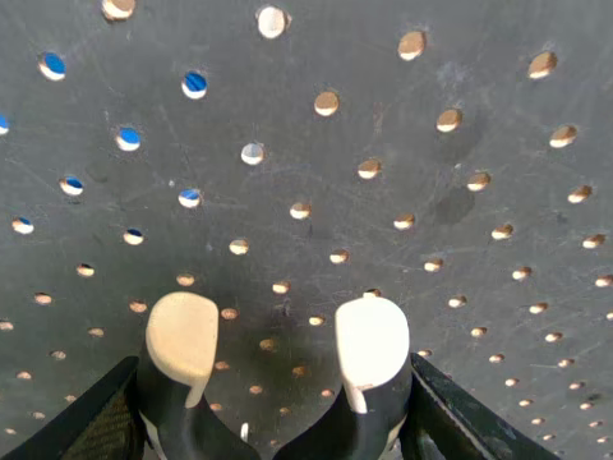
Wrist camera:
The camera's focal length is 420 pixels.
How far is the pegboard @ column 399, row 152 from where the picture was taken?
around 9.1 cm
How far is the surface at column 247, row 272 from where the picture was taken?
around 10.9 cm
How far is the surface at column 173, row 357 from where the picture was taken?
around 7.3 cm
How far is the surface at column 259, row 363 from where the picture was taken?
around 13.5 cm
How far is the surface at column 568, row 173 from where the picture was taken?
around 10.0 cm
How far is the surface at column 224, row 59 from where the picture was taken?
around 7.4 cm
Is the surface at column 479, row 248 in excess of 20 cm from the lens? Return a boolean.
false
What is the depth value of the surface at column 13, row 295?
around 10.5 cm
